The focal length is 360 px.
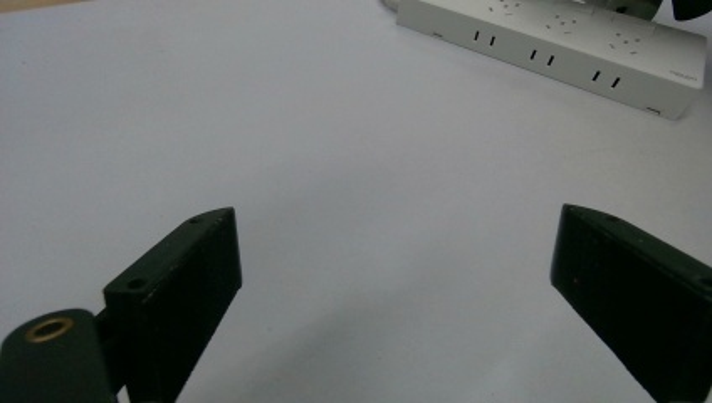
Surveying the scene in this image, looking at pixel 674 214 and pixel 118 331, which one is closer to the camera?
pixel 118 331

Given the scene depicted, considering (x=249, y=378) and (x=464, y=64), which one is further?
(x=464, y=64)

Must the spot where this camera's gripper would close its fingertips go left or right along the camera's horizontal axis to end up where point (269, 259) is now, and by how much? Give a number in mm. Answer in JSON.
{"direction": "left", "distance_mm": 46}

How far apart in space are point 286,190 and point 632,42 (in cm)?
25.8

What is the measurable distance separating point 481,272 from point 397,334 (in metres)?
0.046

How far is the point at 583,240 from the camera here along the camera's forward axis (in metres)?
0.083

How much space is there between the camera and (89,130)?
20.1cm

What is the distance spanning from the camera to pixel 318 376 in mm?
125

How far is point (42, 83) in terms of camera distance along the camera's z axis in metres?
0.227

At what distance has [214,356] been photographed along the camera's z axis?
0.416 feet

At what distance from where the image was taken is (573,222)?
0.086 meters

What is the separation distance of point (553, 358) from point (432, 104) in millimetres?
156

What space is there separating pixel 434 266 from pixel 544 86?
17.5cm

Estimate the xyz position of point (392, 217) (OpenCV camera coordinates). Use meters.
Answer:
(0.018, 0.008, 0.171)

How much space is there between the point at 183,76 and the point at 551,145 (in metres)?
0.235

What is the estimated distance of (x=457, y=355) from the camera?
0.132 meters

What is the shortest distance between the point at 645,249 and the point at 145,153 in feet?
0.684

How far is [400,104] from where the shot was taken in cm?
22.9

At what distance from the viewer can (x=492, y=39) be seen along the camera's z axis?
26.9cm

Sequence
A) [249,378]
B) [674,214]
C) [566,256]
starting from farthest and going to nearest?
[674,214]
[249,378]
[566,256]

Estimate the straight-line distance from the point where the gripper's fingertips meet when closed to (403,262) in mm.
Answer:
48

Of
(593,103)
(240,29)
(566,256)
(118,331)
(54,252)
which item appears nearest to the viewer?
(118,331)

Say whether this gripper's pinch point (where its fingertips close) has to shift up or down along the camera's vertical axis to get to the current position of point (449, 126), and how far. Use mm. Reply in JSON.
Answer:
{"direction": "up", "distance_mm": 51}

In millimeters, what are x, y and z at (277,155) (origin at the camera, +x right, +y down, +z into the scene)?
(-41, -24, 195)

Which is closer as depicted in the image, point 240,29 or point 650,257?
point 650,257

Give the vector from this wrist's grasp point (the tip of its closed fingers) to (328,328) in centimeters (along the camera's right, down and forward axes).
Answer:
(-2.0, 4.1, 2.3)

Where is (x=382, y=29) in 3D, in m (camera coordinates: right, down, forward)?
(0.023, -0.141, 0.297)
